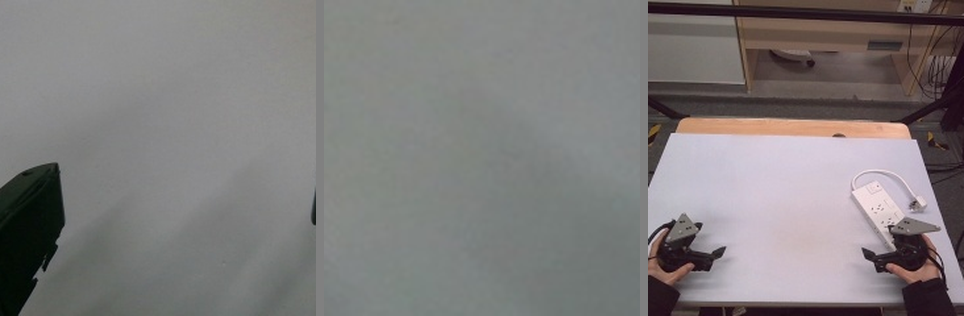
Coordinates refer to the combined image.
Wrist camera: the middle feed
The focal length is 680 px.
Between the surface at (455, 165) and the surface at (436, 54), how far is it? (Unit: cm) Answer in JSON. Answer: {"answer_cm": 3.0}
Find the depth of the surface at (595, 175). (Unit: cm) Answer in JSON. Answer: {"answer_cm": 13.9}
At what distance from the camera does the surface at (601, 79) appear? (Unit: cm) Answer in JSON. Answer: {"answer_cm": 14.8}
How far away does the surface at (436, 54) sit from the point where this was shot? (Unit: cm) Answer in JSON. Answer: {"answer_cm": 16.0}
What's the camera depth reading for the surface at (455, 165)? (Unit: cm) Answer in JSON. Answer: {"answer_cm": 14.6}
